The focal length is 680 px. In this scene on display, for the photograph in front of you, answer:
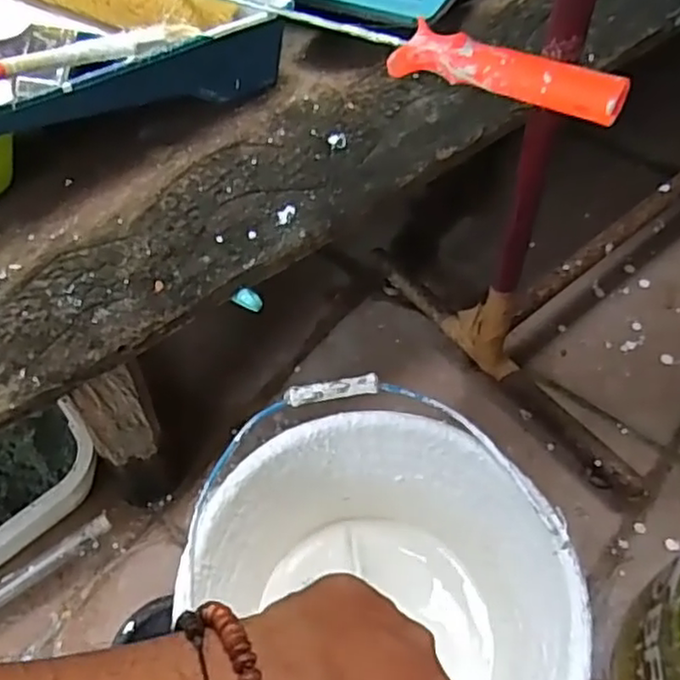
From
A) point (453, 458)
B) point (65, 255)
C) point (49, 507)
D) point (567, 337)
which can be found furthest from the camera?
point (567, 337)

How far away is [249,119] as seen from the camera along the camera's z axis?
1.928ft

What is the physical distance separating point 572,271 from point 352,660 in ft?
1.941

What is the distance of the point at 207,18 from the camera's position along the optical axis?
1.934ft

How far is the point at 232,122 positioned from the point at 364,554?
0.422m

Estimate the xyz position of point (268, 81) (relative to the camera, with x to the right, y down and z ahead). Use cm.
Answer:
(-6.5, -23.5, 60.3)

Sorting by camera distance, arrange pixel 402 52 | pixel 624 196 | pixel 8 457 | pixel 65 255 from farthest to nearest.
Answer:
pixel 624 196
pixel 8 457
pixel 65 255
pixel 402 52

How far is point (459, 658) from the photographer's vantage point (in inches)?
24.87

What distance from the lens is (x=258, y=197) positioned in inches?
22.70

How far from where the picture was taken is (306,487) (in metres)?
0.624

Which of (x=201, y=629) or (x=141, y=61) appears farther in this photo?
(x=141, y=61)

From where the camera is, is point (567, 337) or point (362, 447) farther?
point (567, 337)

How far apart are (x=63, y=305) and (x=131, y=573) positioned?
343 millimetres

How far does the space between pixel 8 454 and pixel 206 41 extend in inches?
20.30

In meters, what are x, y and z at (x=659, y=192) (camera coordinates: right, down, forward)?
(0.381, -0.177, 0.826)

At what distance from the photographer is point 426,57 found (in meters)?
0.477

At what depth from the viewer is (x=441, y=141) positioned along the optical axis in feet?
2.026

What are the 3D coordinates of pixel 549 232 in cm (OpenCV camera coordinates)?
(28.4, -14.7, 93.3)

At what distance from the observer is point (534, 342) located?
0.842 meters

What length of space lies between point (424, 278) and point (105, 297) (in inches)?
18.23

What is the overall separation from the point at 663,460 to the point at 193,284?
1.769 feet

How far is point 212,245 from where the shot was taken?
56.3cm

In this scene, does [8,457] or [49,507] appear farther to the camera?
[8,457]
